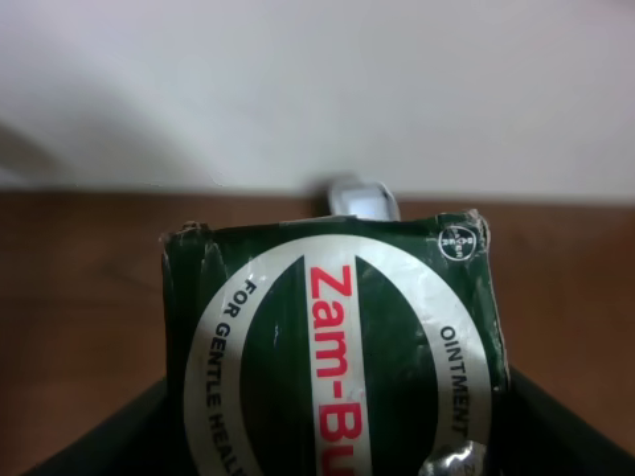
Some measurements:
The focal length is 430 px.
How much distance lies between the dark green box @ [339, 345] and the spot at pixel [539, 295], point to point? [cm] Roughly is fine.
70 cm
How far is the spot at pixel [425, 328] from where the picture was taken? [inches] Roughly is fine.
3 in
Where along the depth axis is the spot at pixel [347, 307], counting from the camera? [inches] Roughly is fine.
3 in
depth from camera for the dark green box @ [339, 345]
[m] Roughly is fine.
0.08 m
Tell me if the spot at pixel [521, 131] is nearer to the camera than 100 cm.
yes
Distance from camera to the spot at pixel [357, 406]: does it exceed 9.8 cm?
no
